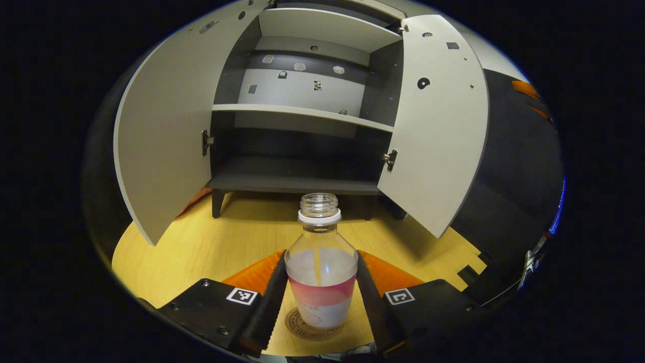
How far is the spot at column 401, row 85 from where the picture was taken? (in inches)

13.0

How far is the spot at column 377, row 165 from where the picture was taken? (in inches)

16.9

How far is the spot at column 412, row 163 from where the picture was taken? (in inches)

11.7

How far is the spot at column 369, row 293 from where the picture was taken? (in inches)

3.0

